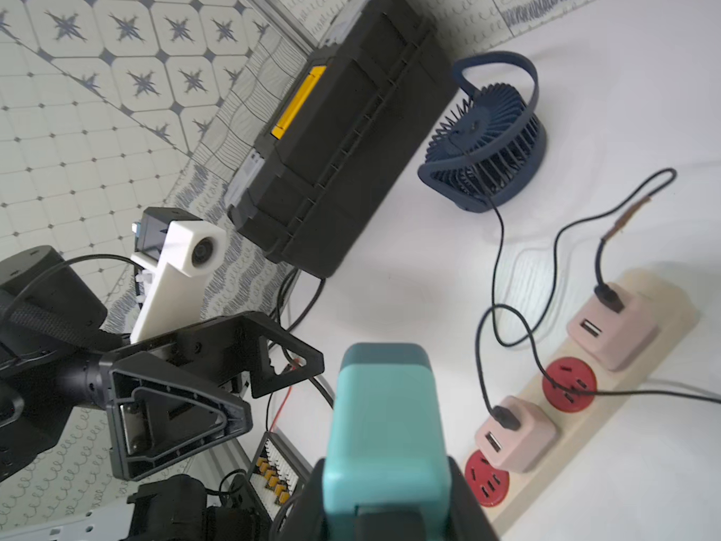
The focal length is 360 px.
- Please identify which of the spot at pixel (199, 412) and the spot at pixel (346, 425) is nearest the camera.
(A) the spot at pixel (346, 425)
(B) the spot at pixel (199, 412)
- A
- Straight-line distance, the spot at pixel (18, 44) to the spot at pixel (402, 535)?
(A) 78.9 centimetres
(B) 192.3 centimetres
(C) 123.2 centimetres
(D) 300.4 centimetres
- A
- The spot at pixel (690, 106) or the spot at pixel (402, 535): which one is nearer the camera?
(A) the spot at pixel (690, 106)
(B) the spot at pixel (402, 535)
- B
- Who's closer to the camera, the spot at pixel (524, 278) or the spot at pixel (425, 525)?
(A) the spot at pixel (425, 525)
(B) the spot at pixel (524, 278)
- A
